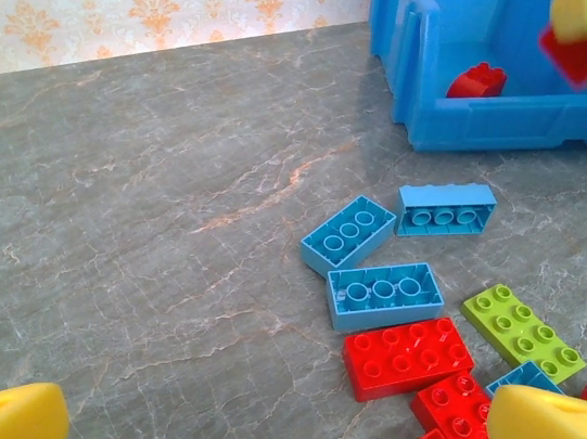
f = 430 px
**Question:** To slide the blue bin seen at x=432, y=31 away from the centre of the photo, which side of it should I push, left or right?
**Answer:** left

**Question:** To move the blue bin seen at x=432, y=31 toward the frame edge it is already nearest, should the wrist yaw left or right?
**Answer:** left

**Question:** Swiping the small red studded plastic brick seen at x=393, y=360 away from the gripper: right or left, from the camera's view?
**Answer:** right

